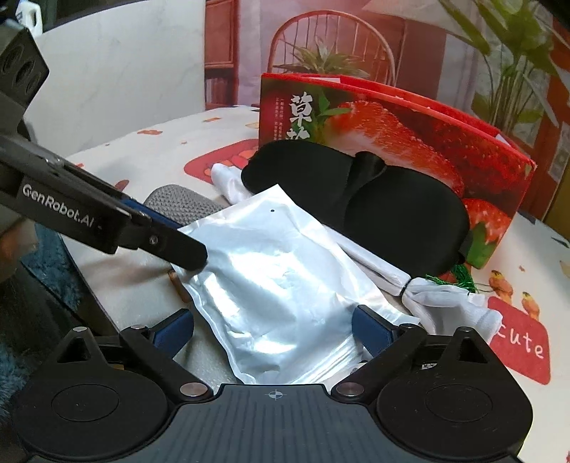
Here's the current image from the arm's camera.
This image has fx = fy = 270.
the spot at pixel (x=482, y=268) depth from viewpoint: 22.3 cm
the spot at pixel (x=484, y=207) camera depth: 19.3 cm
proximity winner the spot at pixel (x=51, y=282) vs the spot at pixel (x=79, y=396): the spot at pixel (x=79, y=396)
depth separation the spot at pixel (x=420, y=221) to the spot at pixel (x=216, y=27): 54.1 cm
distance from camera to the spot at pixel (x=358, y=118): 23.2 cm
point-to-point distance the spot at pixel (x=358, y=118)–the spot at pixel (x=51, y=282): 35.5 cm
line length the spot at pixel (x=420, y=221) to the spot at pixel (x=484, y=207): 8.2 cm
